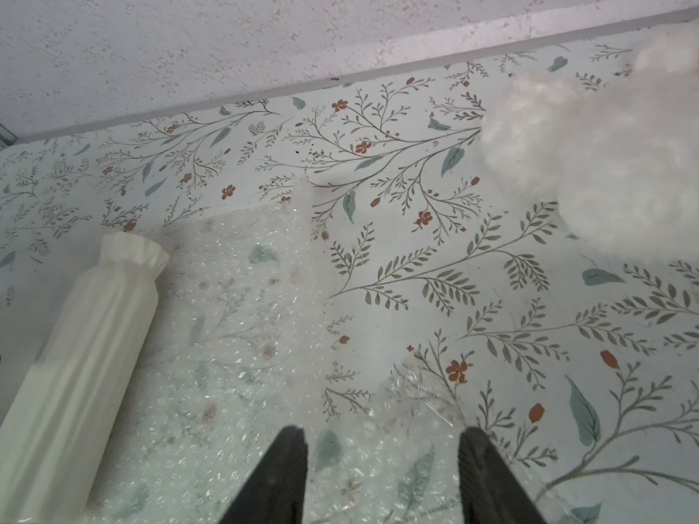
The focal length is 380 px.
The cream ribbed vase sits toward which compass direction, west or east, if this photo was taken with the camera level and looking north?
Answer: West.
If only the right half of the picture were kept, would the cream ribbed vase be cropped out?
Answer: Yes.
